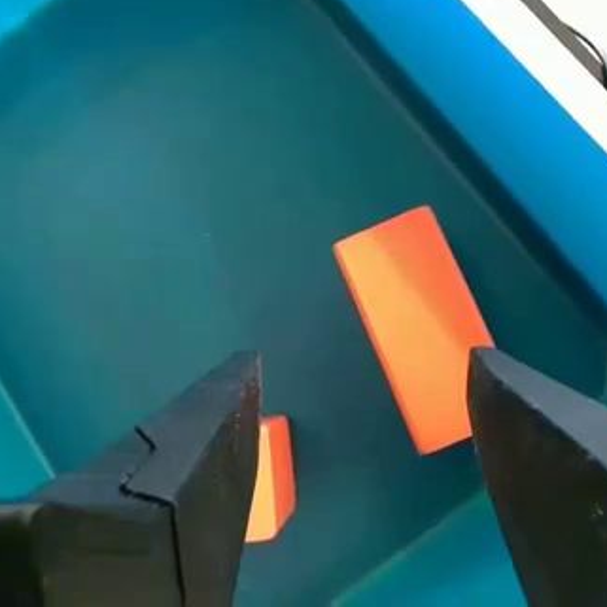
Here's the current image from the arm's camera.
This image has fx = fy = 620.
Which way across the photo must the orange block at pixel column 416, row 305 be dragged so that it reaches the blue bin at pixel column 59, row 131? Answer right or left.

left

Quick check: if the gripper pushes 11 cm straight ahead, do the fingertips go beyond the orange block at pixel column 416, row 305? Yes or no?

yes

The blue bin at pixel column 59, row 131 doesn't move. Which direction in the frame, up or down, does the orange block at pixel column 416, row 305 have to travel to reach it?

up

